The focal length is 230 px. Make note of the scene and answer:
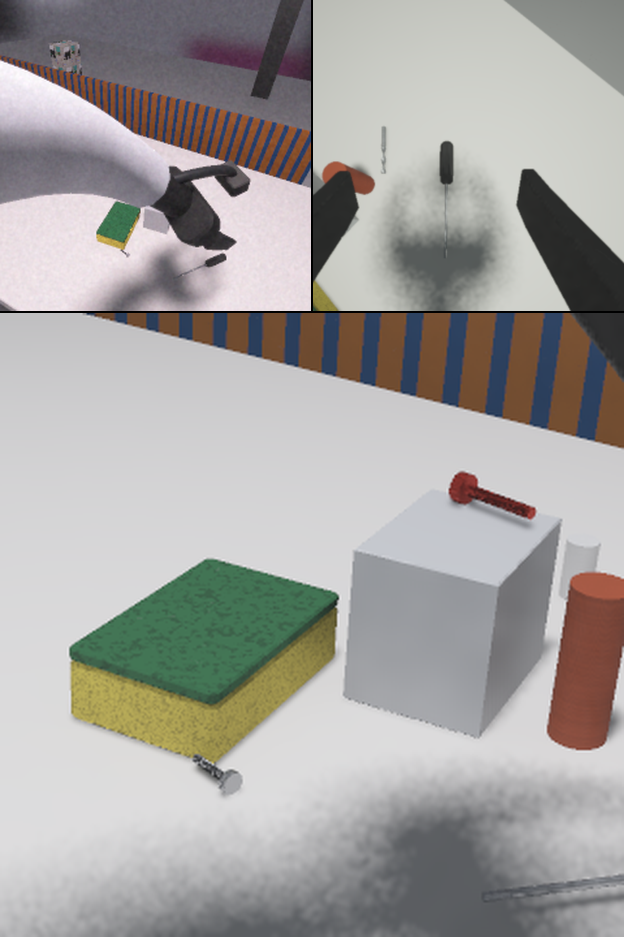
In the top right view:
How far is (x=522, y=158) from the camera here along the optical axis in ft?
0.984

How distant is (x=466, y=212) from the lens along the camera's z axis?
282 millimetres

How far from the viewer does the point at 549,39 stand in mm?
350

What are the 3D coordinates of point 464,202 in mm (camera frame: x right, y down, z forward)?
(-6, 57, 285)

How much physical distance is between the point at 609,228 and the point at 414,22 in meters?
0.388

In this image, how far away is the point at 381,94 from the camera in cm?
33.0

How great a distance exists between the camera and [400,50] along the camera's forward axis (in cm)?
35.0

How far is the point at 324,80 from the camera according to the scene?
33.9cm

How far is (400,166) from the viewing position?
0.299 m

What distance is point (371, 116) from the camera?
0.321 metres

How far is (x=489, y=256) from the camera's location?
0.876 feet

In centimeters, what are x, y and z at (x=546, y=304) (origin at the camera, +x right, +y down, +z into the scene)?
(8.3, 16.2, 25.3)

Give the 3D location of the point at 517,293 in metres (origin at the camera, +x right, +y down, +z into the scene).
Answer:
(0.054, 0.152, 0.256)
